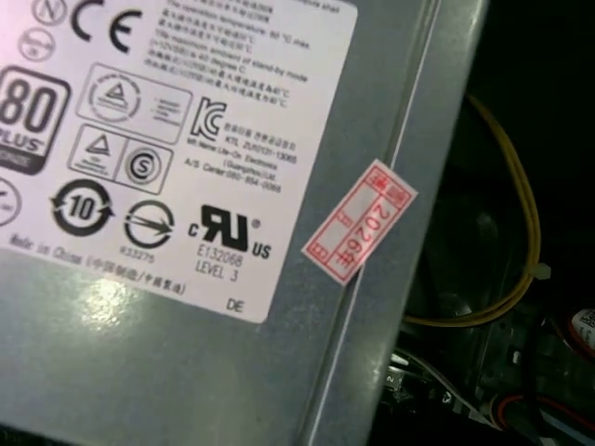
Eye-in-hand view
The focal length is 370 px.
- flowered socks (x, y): Not in the image
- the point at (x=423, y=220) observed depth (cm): 4.7
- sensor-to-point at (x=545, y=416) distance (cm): 14.9
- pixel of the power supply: (x=185, y=325)
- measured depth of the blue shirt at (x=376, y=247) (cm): Blue shirt not visible
